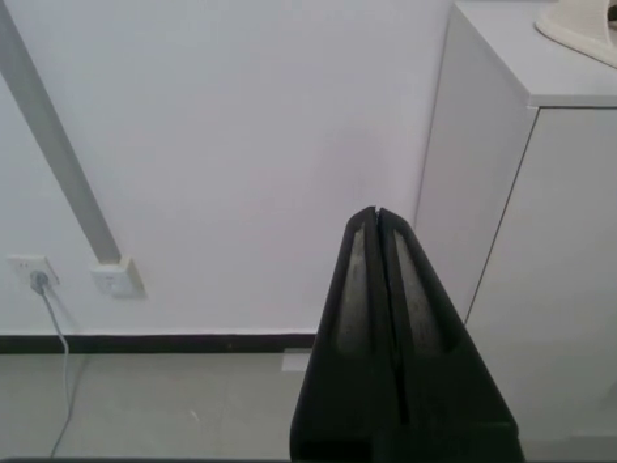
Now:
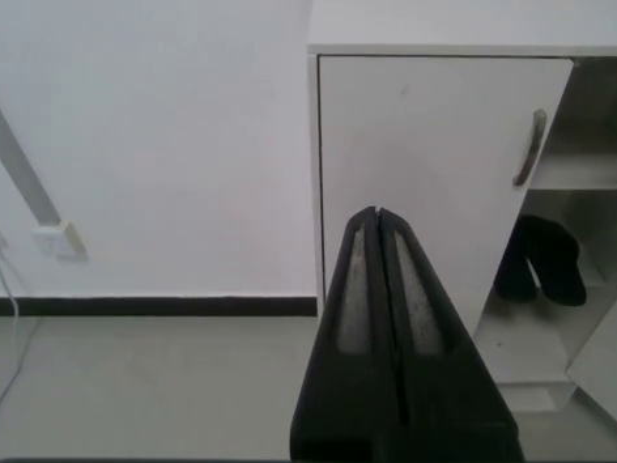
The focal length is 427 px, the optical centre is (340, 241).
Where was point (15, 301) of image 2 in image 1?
[64, 339]
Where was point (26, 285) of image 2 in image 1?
[77, 323]
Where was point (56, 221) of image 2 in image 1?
[117, 259]
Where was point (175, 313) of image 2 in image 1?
[236, 349]
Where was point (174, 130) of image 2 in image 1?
[261, 162]
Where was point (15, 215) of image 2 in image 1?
[72, 252]
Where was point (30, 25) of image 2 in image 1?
[112, 50]
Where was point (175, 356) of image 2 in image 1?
[240, 399]
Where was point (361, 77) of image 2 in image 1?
[587, 134]
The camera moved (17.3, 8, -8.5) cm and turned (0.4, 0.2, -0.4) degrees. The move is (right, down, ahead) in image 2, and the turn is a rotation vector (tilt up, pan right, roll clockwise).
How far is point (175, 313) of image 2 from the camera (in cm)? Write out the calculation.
Match in image 1: (236, 349)
Lens distortion: small
Corrected for the turn = (236, 349) rotated by (-0.4, -0.2, 0.4) degrees = (233, 352)
Disparity in x = 233 - 175 = 58 px
Pixels from centre = 233 - 340 = -107 px
Depth = (focal length × move right - pixels from centre × move ahead) / disparity = (427 × 17.3 - (-107) × (-8.5)) / 58 = (7387.1 - 909.5) / 58 = 6477.6 / 58 = 111.7 cm
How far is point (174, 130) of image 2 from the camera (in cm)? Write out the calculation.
Match in image 1: (261, 162)
Lens distortion: small
Corrected for the turn = (261, 162) rotated by (-0.4, -0.2, 0.4) degrees = (260, 164)
Disparity in x = 260 - 174 = 86 px
Pixels from centre = 260 - 340 = -80 px
Depth = (focal length × move right - pixels from centre × move ahead) / disparity = (427 × 17.3 - (-80) × (-8.5)) / 86 = (7387.1 - 680) / 86 = 6707.1 / 86 = 78.0 cm
